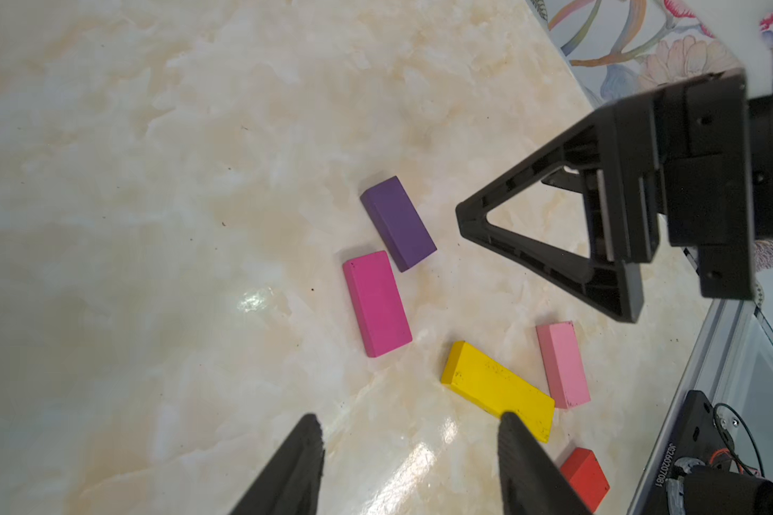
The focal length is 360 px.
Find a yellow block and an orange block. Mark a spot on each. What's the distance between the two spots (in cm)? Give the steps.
Yellow block: pixel (475, 376), depth ≈ 24.7 cm
Orange block: pixel (581, 469), depth ≈ 26.8 cm
Gap in the image plane ≈ 11.1 cm
Depth gap = 26.8 - 24.7 = 2.1 cm
Distance = sqrt(gap in the image plane^2 + depth gap^2) = sqrt(11.1^2 + 2.1^2) = 11.3 cm
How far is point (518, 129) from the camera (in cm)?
36.3
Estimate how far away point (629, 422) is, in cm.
32.4
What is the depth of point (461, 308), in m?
0.275
